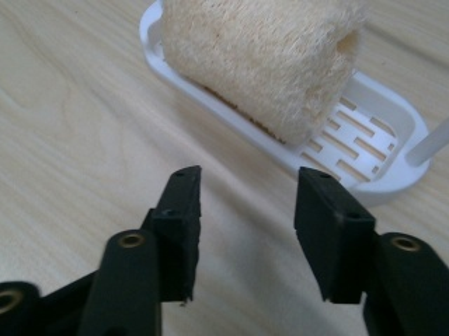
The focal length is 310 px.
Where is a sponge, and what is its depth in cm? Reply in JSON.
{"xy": [258, 59], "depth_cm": 11.2}
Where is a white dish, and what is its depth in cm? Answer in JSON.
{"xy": [371, 150], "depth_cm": 15.3}
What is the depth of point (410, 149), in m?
0.139
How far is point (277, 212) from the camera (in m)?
0.138
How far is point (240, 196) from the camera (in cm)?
14.1
